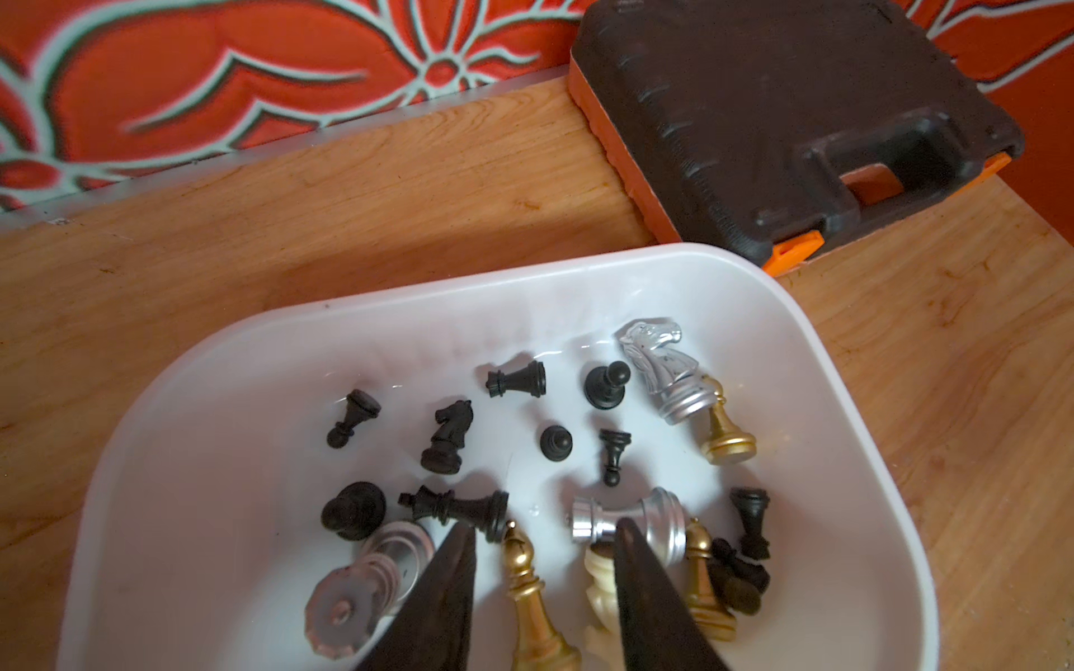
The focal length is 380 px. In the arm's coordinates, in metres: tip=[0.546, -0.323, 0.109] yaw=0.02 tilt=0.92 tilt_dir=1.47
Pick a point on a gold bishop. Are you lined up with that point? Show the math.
Gold bishop: at (526, 586)
Going straight down, the gripper lands at: (517, 528)
Error right in the picture ≈ 0.004 m
Error up in the picture ≈ -0.019 m
Picture right, in the arm's axes = (cos(yaw), sin(yaw)) = (cos(0.02), sin(0.02)) = (1.000, 0.020)
Picture up, in the arm's axes = (-sin(yaw), cos(yaw)) = (-0.020, 1.000)
Move = error right * picture right + error up * picture up = 0.004 * (1.000, 0.020) + (-0.019) * (-0.020, 1.000) = (0.004, -0.019) m
Goal = tip + move = (0.546, -0.323) + (0.004, -0.019) = (0.550, -0.342) m
Distance to move = sqrt(0.004^2 + (-0.019)^2) = 0.019 m
Lined up (within 0.02 m)? 0.019 < 0.02, so yes
